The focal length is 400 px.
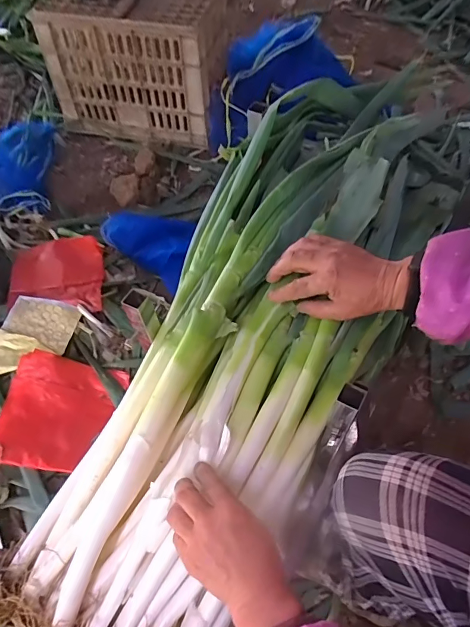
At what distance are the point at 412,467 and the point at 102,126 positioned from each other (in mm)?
1432

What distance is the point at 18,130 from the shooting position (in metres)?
1.354

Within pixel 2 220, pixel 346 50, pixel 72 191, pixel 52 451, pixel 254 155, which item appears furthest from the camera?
pixel 346 50

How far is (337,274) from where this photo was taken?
435 mm

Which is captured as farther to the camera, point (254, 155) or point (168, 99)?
point (168, 99)

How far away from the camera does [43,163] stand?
4.364ft

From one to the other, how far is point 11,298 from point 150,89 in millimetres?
752

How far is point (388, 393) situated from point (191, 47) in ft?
3.376

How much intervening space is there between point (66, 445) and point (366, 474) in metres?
0.654

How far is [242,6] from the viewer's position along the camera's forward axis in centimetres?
208.9

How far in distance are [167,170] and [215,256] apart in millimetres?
913

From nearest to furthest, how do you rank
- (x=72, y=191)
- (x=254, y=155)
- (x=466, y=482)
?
(x=466, y=482) < (x=254, y=155) < (x=72, y=191)

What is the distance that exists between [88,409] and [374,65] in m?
1.772

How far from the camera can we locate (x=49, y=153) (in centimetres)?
136.9

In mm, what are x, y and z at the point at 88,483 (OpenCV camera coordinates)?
(-170, 205, 444)

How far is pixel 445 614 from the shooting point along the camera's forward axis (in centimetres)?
29.7

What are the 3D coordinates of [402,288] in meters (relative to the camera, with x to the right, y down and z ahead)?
(0.176, -0.018, 0.429)

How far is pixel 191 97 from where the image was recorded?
131.9 cm

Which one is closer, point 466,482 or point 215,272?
point 466,482

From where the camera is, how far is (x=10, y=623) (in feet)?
1.155

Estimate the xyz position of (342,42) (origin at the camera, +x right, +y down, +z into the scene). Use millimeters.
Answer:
(440, -1041, 1856)

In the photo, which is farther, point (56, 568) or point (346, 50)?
point (346, 50)

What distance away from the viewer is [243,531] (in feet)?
1.097
